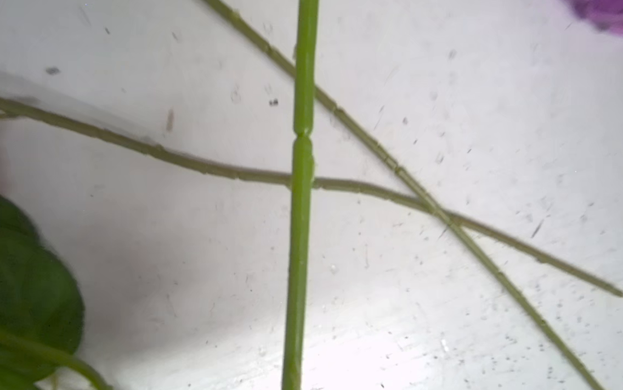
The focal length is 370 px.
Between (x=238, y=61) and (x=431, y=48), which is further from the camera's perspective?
(x=431, y=48)

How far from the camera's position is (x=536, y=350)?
199mm

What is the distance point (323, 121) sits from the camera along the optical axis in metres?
0.17

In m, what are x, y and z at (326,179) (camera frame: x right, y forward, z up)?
(0.006, 0.168, 0.006)

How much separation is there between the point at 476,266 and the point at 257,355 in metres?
0.12

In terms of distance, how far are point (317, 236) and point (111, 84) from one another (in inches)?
4.02

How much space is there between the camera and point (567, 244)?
8.23 inches

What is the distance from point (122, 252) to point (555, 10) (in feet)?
0.81

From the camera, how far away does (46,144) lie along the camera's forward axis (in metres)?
0.13

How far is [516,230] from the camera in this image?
0.654 ft

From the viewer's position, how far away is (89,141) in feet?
0.45

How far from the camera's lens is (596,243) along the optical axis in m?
0.21

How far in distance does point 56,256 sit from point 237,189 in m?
0.07

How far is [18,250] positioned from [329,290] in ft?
0.40

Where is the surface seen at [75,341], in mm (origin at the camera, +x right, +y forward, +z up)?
(-88, 130, -51)

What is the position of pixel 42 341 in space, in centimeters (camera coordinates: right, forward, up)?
(-9.5, 12.1, -4.8)

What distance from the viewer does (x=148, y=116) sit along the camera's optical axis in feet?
0.48

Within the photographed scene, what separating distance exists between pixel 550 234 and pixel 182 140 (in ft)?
0.63

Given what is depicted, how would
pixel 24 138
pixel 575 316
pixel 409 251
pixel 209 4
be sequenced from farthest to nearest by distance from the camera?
pixel 575 316, pixel 409 251, pixel 209 4, pixel 24 138

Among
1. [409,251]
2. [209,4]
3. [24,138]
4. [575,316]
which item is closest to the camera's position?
[24,138]

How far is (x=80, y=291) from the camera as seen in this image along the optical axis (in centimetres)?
13.4

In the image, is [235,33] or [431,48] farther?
[431,48]

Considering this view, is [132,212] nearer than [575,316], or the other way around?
[132,212]
